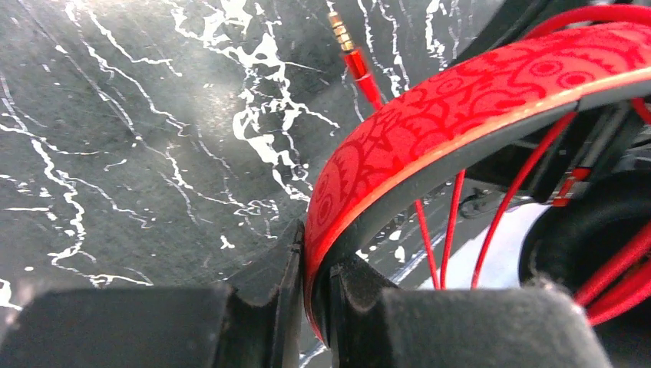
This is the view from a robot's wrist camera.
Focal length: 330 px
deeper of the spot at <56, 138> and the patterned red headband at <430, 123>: The spot at <56, 138>
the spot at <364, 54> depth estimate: 10.7 inches
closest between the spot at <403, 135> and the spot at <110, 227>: The spot at <403, 135>
